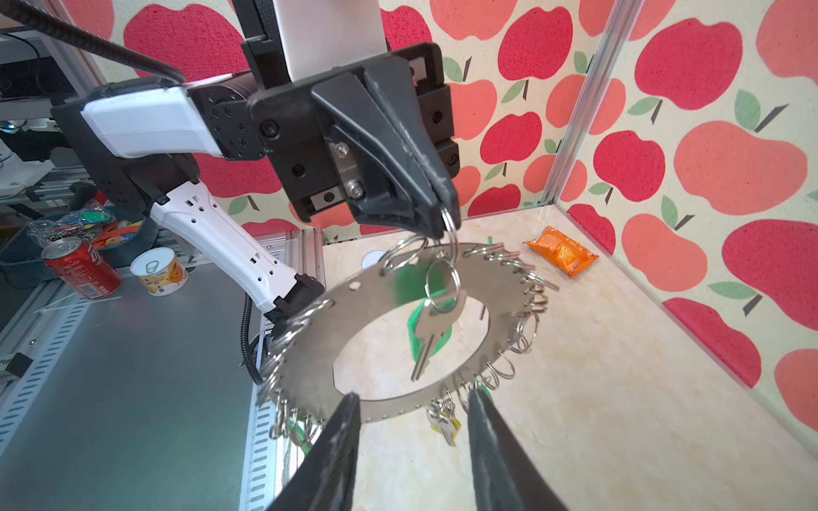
If you guide a person sharing the camera's view toward the orange packet at x=563, y=252 by clock directions, with 12 straight ahead, is it closer to 3 o'clock or 9 o'clock?

3 o'clock.

To centre the orange packet at x=563, y=252 in a zoomed-in view, which direction should the view window pan, right or left?

Right.

